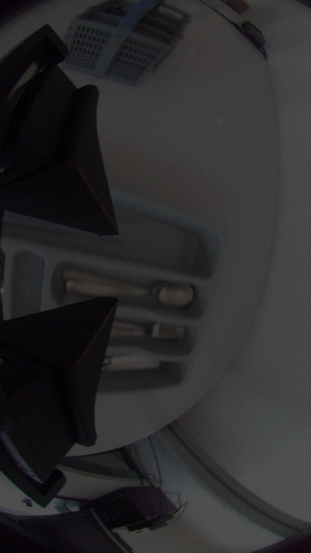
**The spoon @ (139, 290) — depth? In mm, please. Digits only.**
296

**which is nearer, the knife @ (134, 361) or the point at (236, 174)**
knife @ (134, 361)

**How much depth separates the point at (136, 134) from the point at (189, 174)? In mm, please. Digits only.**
62

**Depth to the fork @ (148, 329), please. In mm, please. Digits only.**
308

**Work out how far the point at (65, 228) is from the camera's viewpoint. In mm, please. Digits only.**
227

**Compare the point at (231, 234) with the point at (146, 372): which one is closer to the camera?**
point at (146, 372)

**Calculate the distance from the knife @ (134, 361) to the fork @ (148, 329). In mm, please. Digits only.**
65

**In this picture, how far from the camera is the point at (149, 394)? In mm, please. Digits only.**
352

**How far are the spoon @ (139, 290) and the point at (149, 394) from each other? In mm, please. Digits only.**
237

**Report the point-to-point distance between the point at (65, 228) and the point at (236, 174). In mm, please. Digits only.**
353

